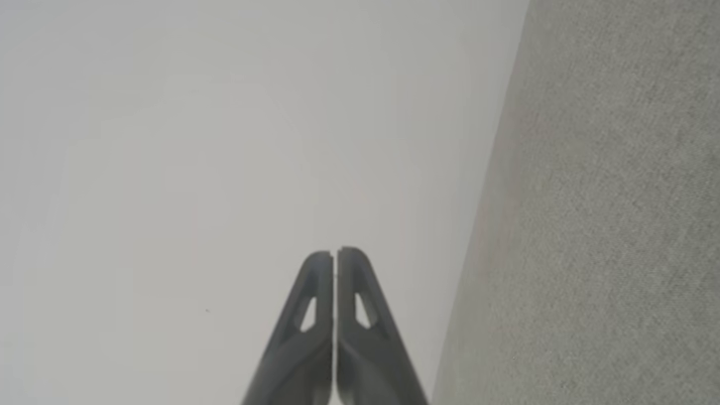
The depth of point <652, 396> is 0.21 m.
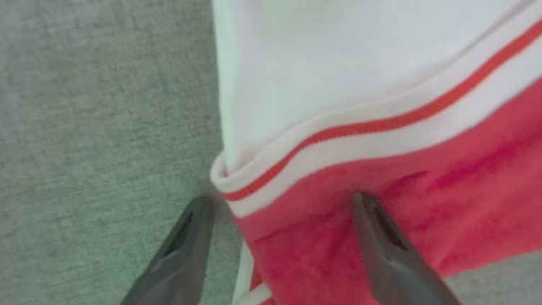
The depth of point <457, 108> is 0.10 m.
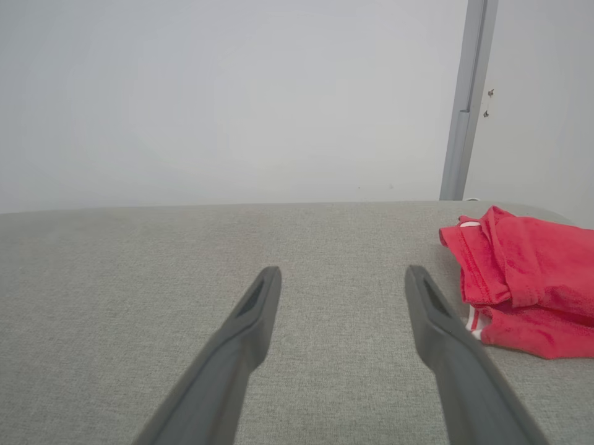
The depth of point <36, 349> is 0.26 m.
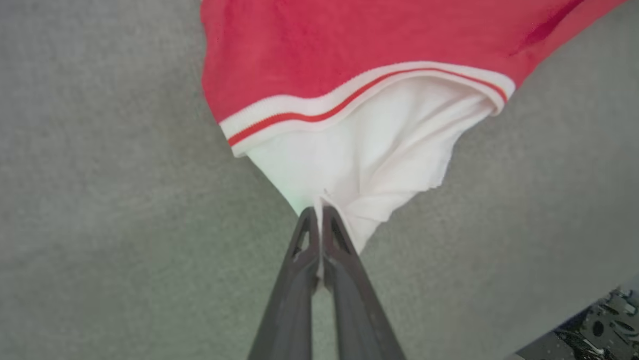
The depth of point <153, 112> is 0.15 m.
